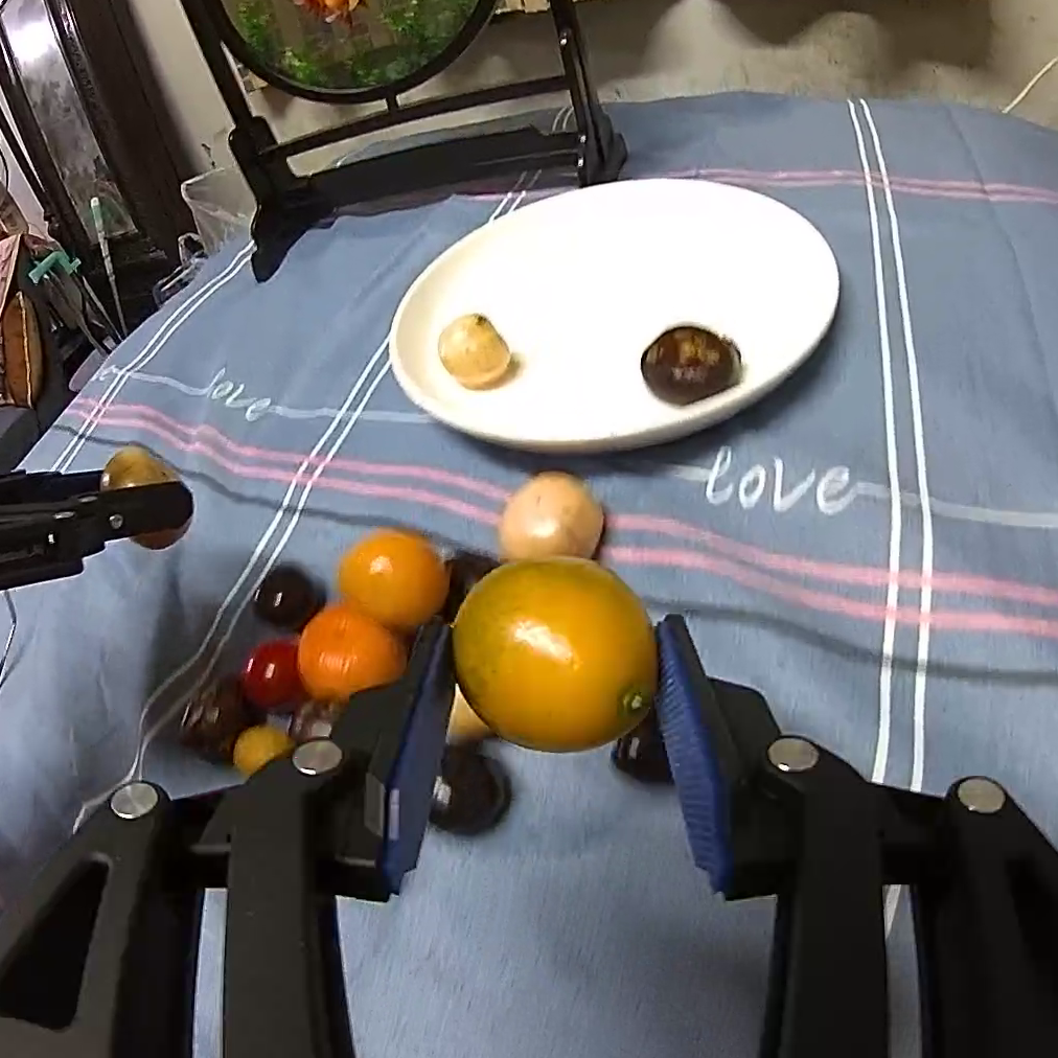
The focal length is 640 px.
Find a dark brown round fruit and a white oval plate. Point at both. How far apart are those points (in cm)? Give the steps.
Dark brown round fruit: at (691, 362), depth ≈ 29.0 cm
White oval plate: at (580, 277), depth ≈ 40.5 cm
Offset across the image ≈ 8.9 cm
Depth offset = 40.5 - 29.0 = 11.5 cm
Straight-line distance = √(offset across the image² + depth offset²) = √(8.9² + 11.5²) = 14.5 cm
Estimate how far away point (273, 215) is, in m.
0.576
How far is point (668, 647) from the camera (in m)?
0.107
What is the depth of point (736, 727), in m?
0.083
